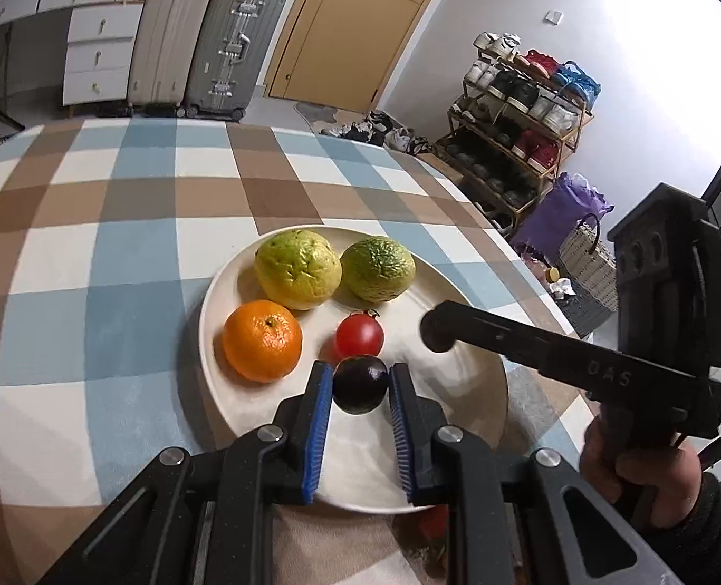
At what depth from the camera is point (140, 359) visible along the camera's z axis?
0.146 meters

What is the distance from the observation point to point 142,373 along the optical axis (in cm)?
14.2

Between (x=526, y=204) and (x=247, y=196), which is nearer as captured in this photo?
(x=247, y=196)

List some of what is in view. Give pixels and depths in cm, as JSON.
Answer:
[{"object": "red tomato", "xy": [359, 333], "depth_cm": 19.0}, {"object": "cream plate", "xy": [452, 379], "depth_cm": 22.5}, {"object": "red fruit", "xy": [434, 524], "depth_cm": 12.8}, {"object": "dark plum", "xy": [361, 384], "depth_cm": 12.4}]

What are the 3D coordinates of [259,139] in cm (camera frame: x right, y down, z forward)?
(-13.0, -19.7, 37.0)

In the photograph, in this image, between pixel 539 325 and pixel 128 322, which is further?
pixel 539 325

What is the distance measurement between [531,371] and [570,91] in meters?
1.511

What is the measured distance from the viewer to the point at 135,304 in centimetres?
16.5

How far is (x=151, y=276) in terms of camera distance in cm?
18.3

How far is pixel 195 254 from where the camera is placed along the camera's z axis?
0.211 m

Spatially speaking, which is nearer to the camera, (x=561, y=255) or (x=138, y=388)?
(x=138, y=388)

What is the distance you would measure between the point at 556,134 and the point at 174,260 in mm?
1602

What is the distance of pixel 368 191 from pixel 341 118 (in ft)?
6.917

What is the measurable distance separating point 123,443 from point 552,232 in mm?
1525

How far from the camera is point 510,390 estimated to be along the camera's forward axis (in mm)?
248

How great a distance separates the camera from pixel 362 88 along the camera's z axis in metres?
2.255

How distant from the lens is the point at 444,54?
1895 mm

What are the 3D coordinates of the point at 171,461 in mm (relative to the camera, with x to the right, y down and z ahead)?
(-47, 42, 62)
